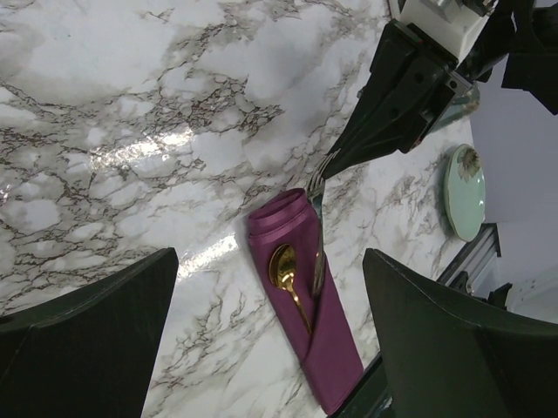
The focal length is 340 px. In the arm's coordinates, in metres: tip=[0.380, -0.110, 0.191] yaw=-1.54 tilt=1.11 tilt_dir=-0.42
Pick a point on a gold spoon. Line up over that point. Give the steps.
Gold spoon: pixel (283, 259)
Spot straight below the gripper: (136, 247)
Error right in the picture ≈ 0.139 m
Error up in the picture ≈ -0.014 m
Picture right, in the arm's axes = (cos(yaw), sin(yaw)) = (cos(-1.54), sin(-1.54)) = (0.031, -1.000)
Picture up, in the arm's axes = (-sin(yaw), cos(yaw)) = (1.000, 0.031)
Move = error right × picture right + error up × picture up = 0.139 × (0.031, -1.000) + (-0.014) × (1.000, 0.031) = (-0.010, -0.139) m
Goal = tip + move = (0.380, -0.110) + (-0.010, -0.139) = (0.370, -0.249) m
Length of the move = √((-0.010)² + (-0.139)²) = 0.139 m
Lined up before moving (within 0.02 m)? 0.139 ≥ 0.02, so no
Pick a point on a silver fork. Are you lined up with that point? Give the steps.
Silver fork: pixel (316, 183)
Spot straight below the gripper: (136, 247)
Error right in the picture ≈ 0.139 m
Error up in the picture ≈ 0.058 m
Picture right, in the arm's axes = (cos(yaw), sin(yaw)) = (cos(-1.54), sin(-1.54)) = (0.031, -1.000)
Picture up, in the arm's axes = (-sin(yaw), cos(yaw)) = (1.000, 0.031)
Move = error right × picture right + error up × picture up = 0.139 × (0.031, -1.000) + 0.058 × (1.000, 0.031) = (0.062, -0.137) m
Goal = tip + move = (0.380, -0.110) + (0.062, -0.137) = (0.442, -0.247) m
Length of the move = √(0.062² + (-0.137)²) = 0.150 m
Lined up (within 0.02 m)? 0.150 ≥ 0.02, so no
